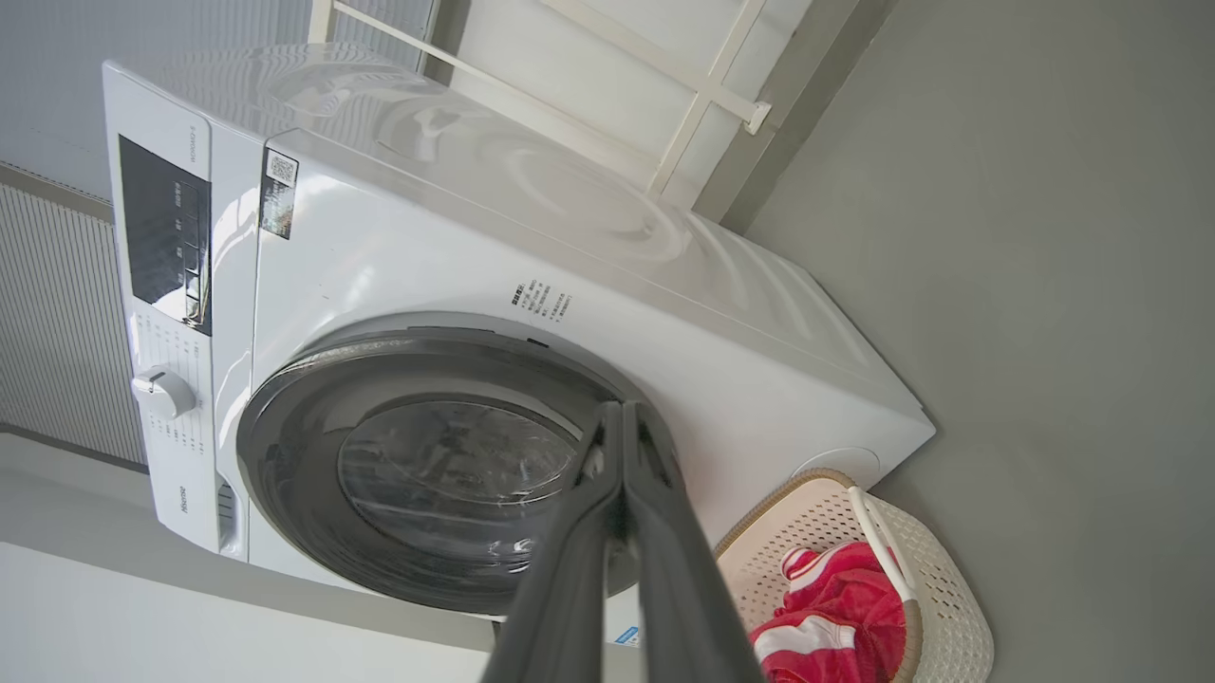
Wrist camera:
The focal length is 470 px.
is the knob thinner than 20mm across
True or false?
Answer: false
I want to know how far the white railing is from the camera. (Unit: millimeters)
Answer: I'd estimate 1136mm.
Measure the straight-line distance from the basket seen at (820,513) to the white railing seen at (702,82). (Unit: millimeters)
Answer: Straight line: 1072mm.
